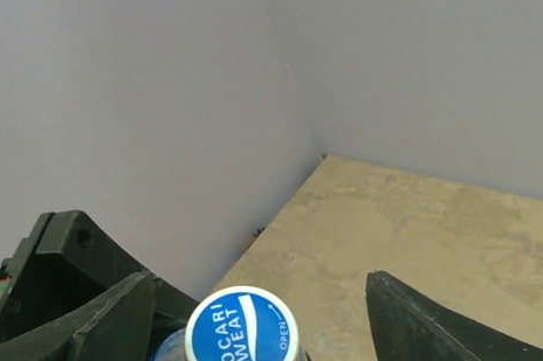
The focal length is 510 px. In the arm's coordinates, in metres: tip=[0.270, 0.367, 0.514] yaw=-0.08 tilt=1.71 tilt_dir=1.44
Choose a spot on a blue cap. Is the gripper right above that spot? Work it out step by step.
Blue cap: pixel (243, 341)
Spot straight below the gripper: below the image
Offset right in the image: about -0.002 m
Offset up in the image: about -0.021 m, after correcting for the viewing angle (in raw pixels, the point is above the landing spot)
Image right, in the arm's axes = (cos(yaw), sin(yaw)) = (cos(-0.08), sin(-0.08)) = (0.997, -0.080)
Image up, in the arm's axes = (-sin(yaw), cos(yaw)) = (0.080, 0.997)
Move = offset right * image right + offset up * image up = -0.002 * (0.997, -0.080) + (-0.021) * (0.080, 0.997) = (-0.004, -0.021) m
Goal = tip + move = (0.270, 0.367) + (-0.004, -0.021) = (0.266, 0.346) m
Length of the move = sqrt((-0.004)^2 + (-0.021)^2) = 0.021 m
Lined up (within 0.02 m)? 0.021 >= 0.02, so no
